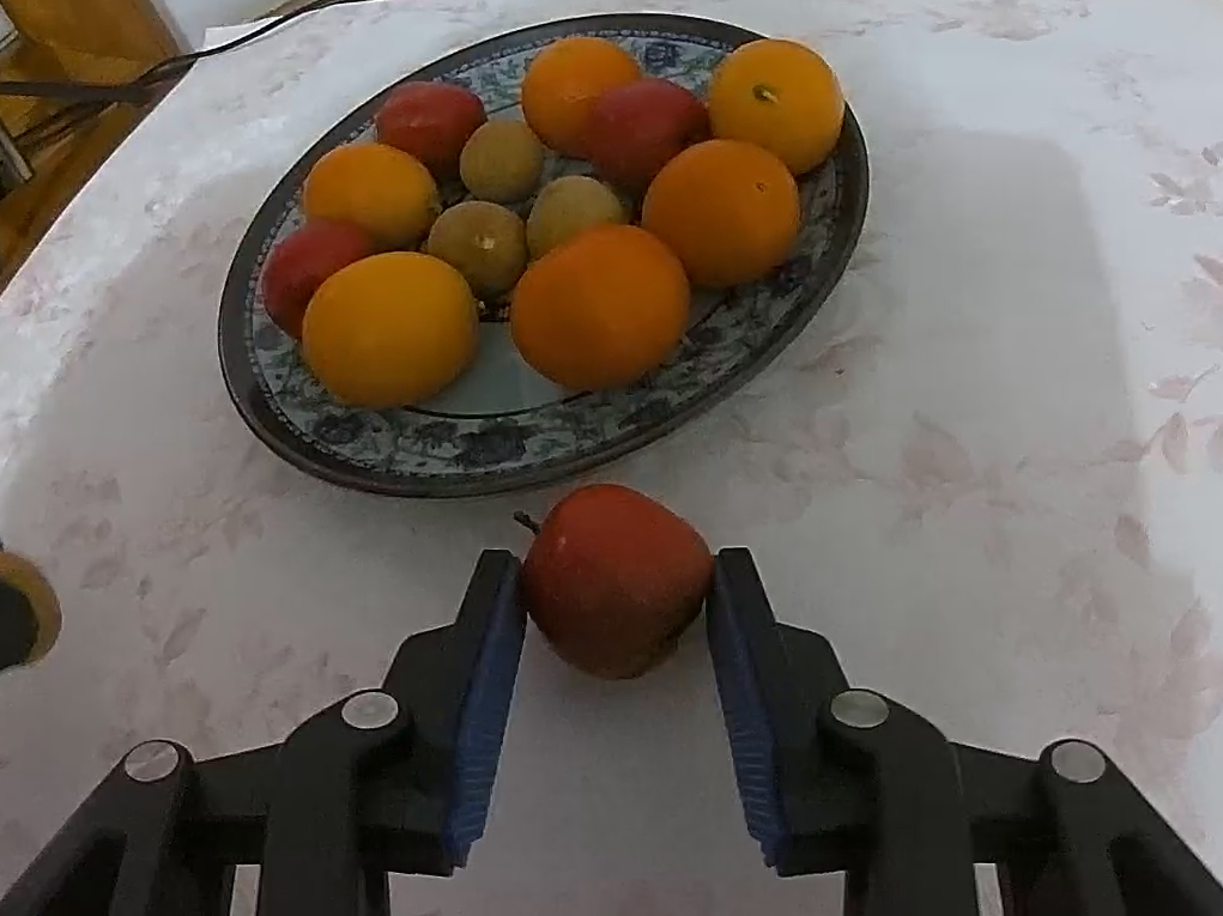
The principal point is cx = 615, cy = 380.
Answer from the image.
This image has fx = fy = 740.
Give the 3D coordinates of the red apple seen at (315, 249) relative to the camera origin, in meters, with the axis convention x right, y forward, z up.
(-0.073, 0.166, 0.032)
